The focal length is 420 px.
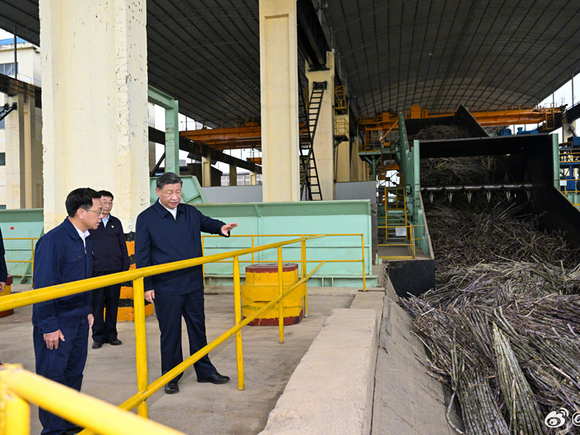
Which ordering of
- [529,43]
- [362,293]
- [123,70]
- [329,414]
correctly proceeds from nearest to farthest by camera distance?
[329,414] < [123,70] < [362,293] < [529,43]

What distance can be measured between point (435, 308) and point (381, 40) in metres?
20.2

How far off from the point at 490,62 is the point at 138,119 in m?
28.1

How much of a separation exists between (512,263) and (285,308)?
4.93m

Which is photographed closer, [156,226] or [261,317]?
[156,226]

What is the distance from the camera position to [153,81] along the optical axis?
23957mm

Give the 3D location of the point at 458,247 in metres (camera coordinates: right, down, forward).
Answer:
(3.73, 0.67, 9.31)

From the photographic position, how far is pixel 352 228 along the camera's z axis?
312 inches

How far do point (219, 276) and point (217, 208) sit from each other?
135 cm

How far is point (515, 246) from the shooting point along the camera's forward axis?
29.2 feet

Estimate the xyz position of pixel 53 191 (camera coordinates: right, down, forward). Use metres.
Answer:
(-3.07, -0.33, 5.58)

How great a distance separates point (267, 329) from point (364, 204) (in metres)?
3.32

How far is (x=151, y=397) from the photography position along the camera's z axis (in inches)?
130

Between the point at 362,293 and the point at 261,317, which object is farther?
the point at 362,293

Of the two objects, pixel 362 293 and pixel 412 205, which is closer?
pixel 362 293

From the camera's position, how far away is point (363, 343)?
11.3 ft

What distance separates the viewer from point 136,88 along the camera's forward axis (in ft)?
18.6

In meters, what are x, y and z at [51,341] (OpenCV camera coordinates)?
(-1.32, 0.69, 2.39)

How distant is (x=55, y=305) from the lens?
2.47 metres

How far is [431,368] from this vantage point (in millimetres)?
4789

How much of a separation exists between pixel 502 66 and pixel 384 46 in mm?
9710

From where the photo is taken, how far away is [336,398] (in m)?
2.45

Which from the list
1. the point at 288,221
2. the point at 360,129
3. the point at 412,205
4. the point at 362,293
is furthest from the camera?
the point at 360,129
